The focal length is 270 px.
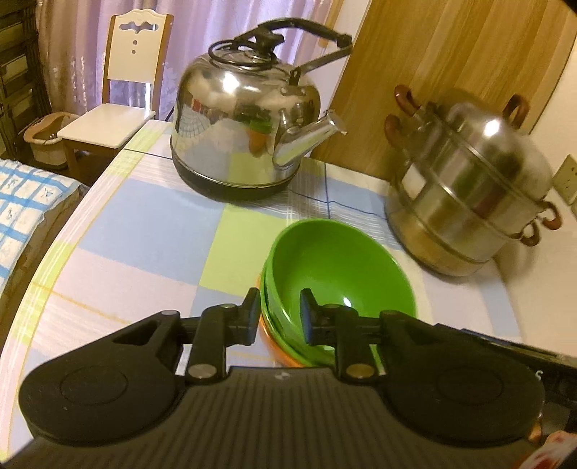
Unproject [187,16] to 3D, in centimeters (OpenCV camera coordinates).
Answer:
(-45.5, -102.6, 94.8)

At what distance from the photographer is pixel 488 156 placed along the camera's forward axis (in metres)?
0.28

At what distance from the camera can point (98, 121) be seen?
103.2cm

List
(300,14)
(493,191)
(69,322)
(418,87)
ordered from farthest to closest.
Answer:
(300,14)
(418,87)
(493,191)
(69,322)

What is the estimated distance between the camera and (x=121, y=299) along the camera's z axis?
0.848ft

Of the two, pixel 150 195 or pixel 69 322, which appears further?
pixel 150 195

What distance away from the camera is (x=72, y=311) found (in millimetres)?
225

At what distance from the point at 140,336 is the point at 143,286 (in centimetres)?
23.1

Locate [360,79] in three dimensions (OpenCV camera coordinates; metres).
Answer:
(0.148, -0.277, 0.431)

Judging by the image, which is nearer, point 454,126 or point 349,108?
point 454,126

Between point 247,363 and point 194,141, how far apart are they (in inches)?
11.40

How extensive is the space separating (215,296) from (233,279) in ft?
0.11

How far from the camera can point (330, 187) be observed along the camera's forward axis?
0.51 metres

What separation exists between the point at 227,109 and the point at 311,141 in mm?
114

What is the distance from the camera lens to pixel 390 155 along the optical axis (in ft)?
1.77

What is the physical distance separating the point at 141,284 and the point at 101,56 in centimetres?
150.2

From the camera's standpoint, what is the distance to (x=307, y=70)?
30.4 centimetres

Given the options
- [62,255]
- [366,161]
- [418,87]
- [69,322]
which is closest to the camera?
[69,322]

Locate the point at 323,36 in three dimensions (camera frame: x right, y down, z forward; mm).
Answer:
(64, -292, 332)

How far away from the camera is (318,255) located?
0.924ft

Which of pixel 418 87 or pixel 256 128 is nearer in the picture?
pixel 256 128

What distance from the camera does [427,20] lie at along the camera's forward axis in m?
0.32

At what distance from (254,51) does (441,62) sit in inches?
14.01
